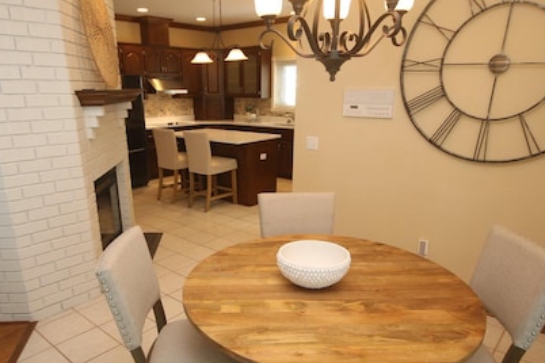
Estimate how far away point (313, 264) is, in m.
1.544
